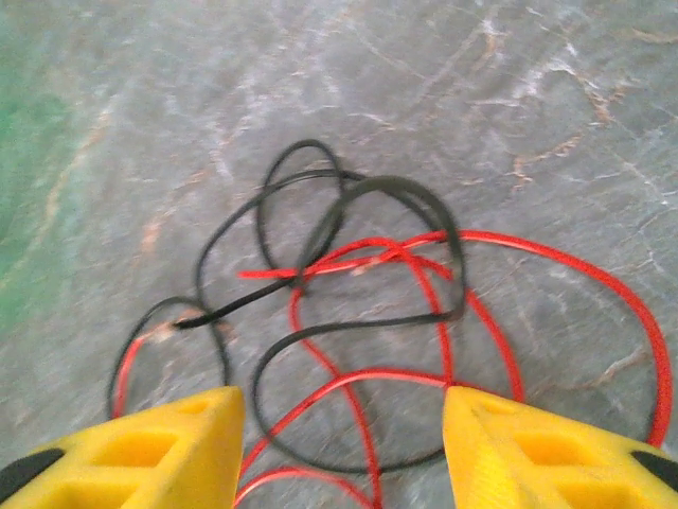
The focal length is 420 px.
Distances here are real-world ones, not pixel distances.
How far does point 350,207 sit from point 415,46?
2.83 inches

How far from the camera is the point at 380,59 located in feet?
0.581

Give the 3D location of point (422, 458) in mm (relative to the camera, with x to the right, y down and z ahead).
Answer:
(28, 72, 144)

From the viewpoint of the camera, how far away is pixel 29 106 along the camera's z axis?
1.066 feet

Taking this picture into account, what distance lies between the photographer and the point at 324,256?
0.174 metres

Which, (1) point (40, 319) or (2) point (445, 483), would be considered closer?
(2) point (445, 483)

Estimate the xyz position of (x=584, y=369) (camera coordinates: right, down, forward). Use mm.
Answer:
(74, 36, 126)

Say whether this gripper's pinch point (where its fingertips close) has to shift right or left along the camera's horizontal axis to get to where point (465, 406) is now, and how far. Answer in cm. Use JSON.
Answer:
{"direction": "right", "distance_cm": 2.3}

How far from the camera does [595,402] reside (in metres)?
0.123

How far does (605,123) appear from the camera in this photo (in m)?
0.133

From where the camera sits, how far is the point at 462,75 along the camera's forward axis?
15.9cm

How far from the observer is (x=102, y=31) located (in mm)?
289

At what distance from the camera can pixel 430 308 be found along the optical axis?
151mm

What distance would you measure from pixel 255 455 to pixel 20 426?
19.8 cm

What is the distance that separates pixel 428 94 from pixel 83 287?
0.760 feet

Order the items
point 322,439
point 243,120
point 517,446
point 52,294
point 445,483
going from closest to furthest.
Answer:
point 517,446, point 445,483, point 322,439, point 243,120, point 52,294

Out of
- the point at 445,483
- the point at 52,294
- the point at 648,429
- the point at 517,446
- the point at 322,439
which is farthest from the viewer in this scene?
the point at 52,294

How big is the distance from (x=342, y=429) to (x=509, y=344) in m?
0.071

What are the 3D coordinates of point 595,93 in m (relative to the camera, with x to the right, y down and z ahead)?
(0.084, -0.052, 0.136)

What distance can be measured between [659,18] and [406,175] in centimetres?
9.3

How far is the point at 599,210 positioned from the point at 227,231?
0.157m

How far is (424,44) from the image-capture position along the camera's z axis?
168 millimetres

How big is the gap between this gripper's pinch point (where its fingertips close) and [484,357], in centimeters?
6.7

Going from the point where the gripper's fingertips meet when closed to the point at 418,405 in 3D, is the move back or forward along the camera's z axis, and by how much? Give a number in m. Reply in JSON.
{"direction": "forward", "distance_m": 0.055}

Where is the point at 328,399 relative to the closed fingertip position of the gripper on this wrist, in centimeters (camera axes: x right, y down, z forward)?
(-0.6, 2.4, 7.2)

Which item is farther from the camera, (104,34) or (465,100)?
(104,34)

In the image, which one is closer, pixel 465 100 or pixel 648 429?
pixel 648 429
